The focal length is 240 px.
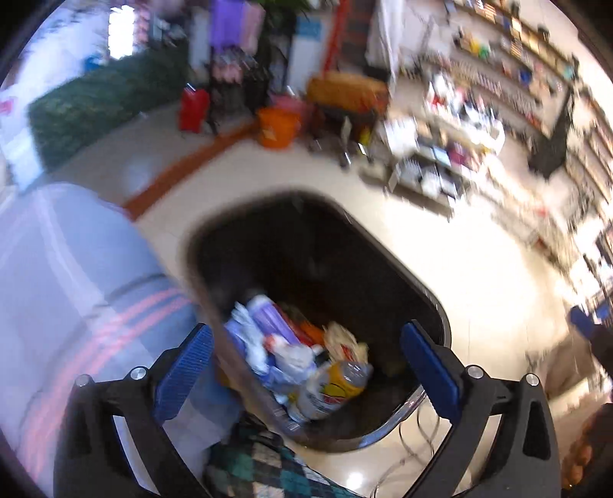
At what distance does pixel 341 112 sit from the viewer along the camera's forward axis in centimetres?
129.5

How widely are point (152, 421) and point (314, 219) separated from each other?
1.103 ft

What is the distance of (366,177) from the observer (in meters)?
1.518

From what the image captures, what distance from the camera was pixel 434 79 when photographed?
98.4 centimetres

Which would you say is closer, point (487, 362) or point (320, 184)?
point (487, 362)

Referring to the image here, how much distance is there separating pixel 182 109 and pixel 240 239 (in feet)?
5.372

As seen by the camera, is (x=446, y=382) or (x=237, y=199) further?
(x=237, y=199)

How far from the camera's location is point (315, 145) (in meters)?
1.658

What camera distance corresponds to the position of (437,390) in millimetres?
69

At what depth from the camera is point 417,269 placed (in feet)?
3.531

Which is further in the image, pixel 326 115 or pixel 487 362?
pixel 326 115

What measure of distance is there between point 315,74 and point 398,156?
2.531ft

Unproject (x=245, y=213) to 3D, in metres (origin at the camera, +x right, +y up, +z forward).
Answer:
(-0.078, 0.055, 0.285)

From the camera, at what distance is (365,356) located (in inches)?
14.73

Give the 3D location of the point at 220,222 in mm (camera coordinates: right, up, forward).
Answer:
(-104, 42, 265)

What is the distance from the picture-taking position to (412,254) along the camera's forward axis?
3.719 feet

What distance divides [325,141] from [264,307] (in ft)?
5.307

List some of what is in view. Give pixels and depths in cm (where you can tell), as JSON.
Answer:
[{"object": "dark brown trash bin", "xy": [429, 303], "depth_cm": 25.8}, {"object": "orange-and-white bottle", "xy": [333, 387]}, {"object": "blue-grey striped cloth", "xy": [69, 276]}]
